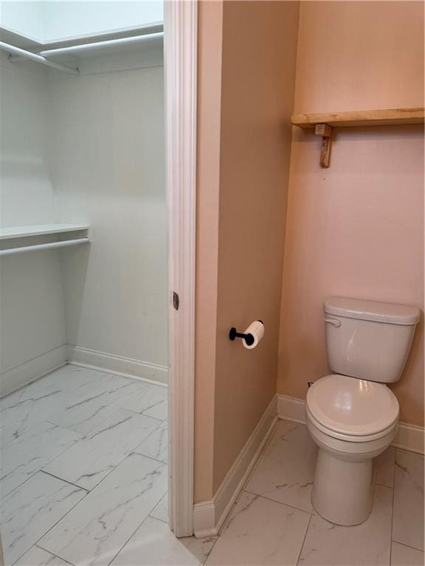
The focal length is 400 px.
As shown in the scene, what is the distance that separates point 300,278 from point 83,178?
1.48m

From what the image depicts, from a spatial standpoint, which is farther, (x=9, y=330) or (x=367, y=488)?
(x=9, y=330)

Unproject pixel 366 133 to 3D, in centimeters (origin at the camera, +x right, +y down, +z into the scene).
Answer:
(70, -68, 179)

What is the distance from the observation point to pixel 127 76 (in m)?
2.23

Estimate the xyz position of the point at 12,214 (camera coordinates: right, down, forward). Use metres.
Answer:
(-1.17, -0.40, 2.31)

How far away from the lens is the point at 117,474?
1804 mm

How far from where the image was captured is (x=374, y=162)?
180 cm

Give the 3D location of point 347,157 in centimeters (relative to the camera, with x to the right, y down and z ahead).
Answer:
(63, -58, 184)

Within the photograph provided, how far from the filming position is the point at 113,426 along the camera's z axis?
7.07 ft

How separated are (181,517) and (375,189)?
160 cm

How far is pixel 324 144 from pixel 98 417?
186 cm

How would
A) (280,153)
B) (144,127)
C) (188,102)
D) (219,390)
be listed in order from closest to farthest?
(188,102)
(219,390)
(280,153)
(144,127)

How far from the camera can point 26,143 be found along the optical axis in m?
2.34

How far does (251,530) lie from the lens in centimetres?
154

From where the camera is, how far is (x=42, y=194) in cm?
250

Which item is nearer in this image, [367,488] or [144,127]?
[367,488]

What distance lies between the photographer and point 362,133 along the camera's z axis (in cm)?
180

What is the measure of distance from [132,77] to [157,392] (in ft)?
6.14

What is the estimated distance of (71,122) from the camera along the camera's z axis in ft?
7.96

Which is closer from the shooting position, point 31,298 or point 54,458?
point 54,458

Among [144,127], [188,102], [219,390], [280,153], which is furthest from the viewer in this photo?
[144,127]

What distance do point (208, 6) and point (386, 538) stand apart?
192cm

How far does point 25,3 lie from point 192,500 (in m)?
2.63
